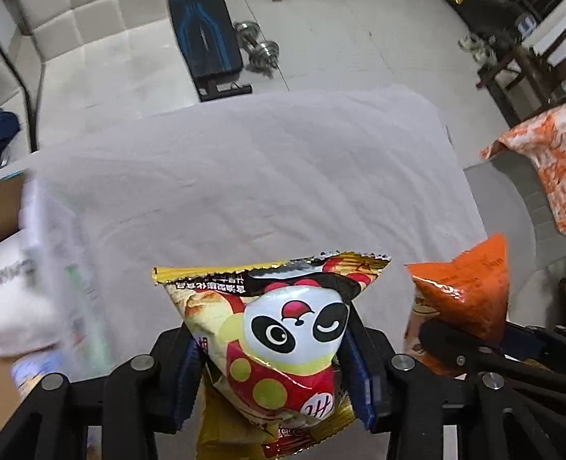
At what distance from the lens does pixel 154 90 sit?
657 millimetres

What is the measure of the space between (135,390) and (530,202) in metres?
1.114

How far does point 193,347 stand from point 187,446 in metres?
0.246

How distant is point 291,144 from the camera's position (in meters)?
0.337

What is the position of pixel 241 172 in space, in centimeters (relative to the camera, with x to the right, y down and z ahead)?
(-4.3, -5.9, 31.7)

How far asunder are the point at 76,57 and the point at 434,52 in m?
1.855

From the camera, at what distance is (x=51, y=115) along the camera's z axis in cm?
59.0

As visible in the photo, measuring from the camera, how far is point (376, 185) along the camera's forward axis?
1.145ft

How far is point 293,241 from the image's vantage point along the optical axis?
0.316m

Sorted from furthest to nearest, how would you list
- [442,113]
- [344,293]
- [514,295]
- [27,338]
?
[442,113] → [514,295] → [27,338] → [344,293]

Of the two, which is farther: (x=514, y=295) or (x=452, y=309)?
(x=514, y=295)

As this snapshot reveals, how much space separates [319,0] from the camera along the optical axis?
1451 millimetres

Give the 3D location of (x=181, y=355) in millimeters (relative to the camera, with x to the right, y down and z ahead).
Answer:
(-29, 37, 83)

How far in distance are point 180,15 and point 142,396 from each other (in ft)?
4.631

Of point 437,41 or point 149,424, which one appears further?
point 437,41

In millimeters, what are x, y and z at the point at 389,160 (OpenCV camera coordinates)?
(129, -83, 360)

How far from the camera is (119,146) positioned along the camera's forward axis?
29.2 centimetres

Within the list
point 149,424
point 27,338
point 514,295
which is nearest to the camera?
point 149,424

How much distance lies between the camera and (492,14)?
5.938 ft

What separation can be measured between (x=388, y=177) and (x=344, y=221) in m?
0.082

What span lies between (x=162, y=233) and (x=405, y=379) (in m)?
0.267

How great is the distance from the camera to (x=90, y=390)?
65mm

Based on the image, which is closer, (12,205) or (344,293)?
(344,293)
